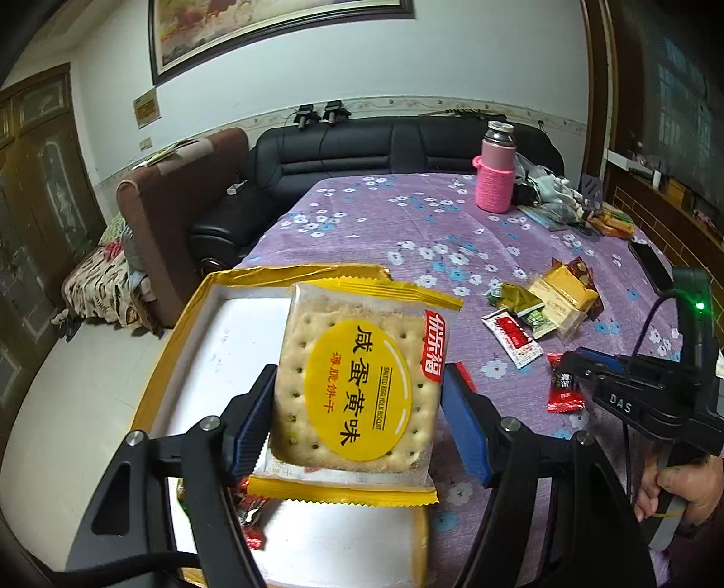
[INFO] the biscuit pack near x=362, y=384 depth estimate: 10.1 centimeters
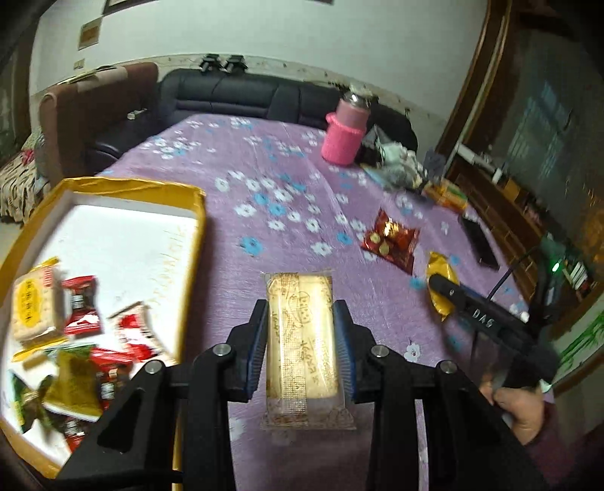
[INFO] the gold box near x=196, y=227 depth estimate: 20.1 centimeters
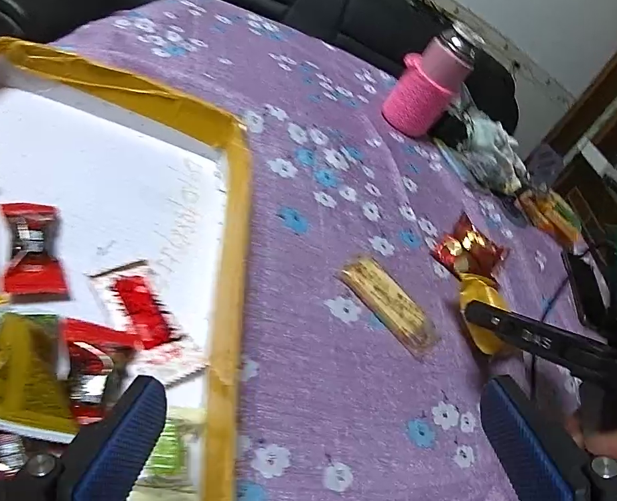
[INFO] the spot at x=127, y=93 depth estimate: 27.9 centimeters
